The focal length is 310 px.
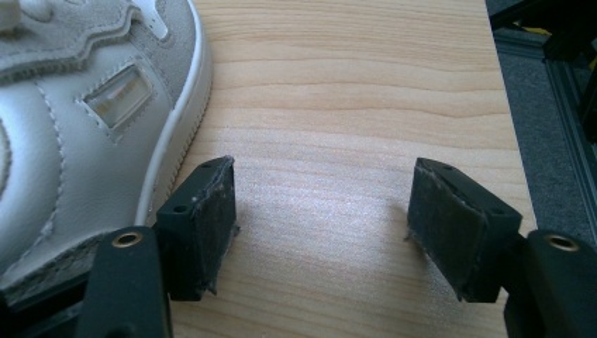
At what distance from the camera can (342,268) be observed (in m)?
0.099

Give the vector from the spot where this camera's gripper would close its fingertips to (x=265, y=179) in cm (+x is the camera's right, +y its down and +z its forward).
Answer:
(-2.1, -0.5, 0.1)

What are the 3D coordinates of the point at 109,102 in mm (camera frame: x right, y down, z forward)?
(-47, -17, 76)

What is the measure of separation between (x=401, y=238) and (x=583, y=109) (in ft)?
2.734

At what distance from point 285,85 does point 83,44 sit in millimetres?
78

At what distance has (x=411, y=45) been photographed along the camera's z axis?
14.8 centimetres

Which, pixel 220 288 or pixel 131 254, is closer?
pixel 131 254

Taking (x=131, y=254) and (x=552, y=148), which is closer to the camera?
(x=131, y=254)

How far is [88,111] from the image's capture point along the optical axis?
6.9 centimetres

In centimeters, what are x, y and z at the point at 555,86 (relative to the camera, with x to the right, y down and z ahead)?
(59.8, -19.3, 70.1)

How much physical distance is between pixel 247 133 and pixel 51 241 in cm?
7.5

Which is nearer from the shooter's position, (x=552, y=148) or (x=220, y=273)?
(x=220, y=273)

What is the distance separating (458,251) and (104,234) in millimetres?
83

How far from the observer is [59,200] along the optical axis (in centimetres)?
6.1

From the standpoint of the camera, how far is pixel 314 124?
0.125 meters

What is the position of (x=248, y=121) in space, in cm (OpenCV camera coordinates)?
(-2.0, -2.0, 12.5)

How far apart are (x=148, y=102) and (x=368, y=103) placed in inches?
3.35

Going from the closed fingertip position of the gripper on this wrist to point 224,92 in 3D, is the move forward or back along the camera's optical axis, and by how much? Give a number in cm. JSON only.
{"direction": "forward", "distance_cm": 2.1}

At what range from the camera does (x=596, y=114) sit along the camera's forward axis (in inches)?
24.75

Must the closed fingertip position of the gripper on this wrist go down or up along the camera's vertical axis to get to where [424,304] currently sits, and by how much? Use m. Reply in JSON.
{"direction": "down", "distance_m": 0.033}

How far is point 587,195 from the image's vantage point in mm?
581

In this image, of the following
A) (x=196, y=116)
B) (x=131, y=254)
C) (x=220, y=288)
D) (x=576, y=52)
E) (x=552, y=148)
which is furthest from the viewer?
(x=576, y=52)

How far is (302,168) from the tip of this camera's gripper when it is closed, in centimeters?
1.2

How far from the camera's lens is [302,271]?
9.8 cm

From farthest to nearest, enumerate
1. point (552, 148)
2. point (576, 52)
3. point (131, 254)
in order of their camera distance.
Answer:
point (576, 52)
point (552, 148)
point (131, 254)

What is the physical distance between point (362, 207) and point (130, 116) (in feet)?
0.257

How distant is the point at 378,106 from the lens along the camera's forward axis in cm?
13.0
